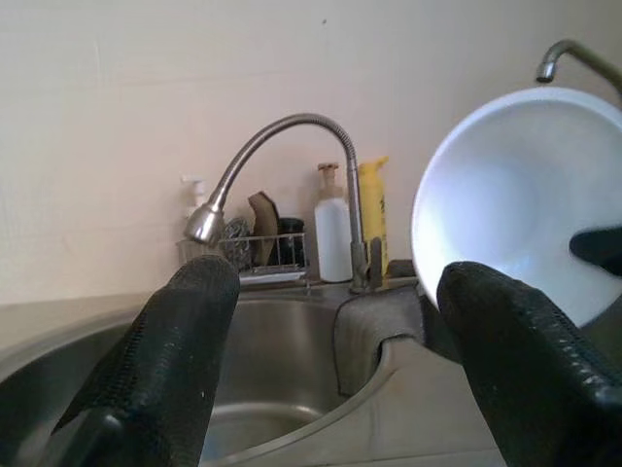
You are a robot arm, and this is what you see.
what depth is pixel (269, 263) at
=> 649 millimetres
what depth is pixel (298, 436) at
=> 265 millimetres
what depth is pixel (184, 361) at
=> 65 millimetres
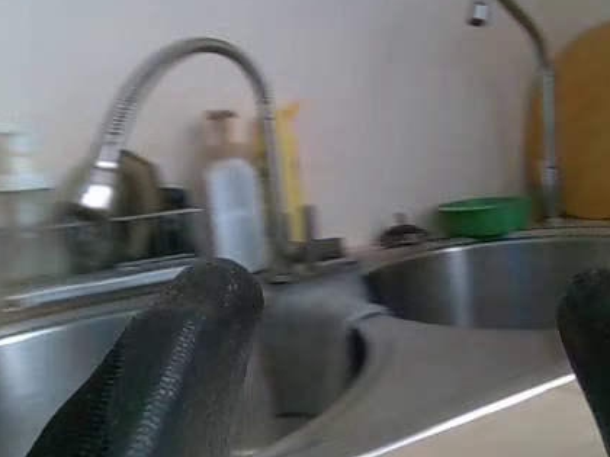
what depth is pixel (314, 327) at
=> 550 millimetres
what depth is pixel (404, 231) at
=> 824 millimetres
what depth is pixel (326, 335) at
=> 531 millimetres
